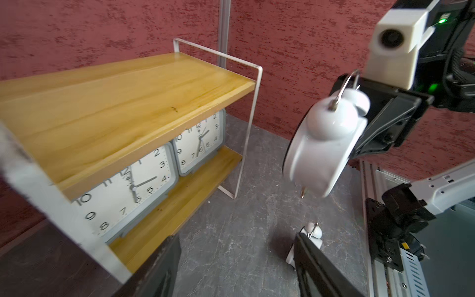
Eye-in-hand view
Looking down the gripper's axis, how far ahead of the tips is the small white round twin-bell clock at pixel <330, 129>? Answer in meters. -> about 0.057 meters
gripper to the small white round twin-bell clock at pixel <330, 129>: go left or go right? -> right
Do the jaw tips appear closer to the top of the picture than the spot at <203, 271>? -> yes
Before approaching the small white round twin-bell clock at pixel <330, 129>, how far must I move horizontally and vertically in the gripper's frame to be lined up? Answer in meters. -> 0.073 meters to the right and 0.042 meters up
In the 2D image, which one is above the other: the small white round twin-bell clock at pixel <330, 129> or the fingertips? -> the small white round twin-bell clock at pixel <330, 129>
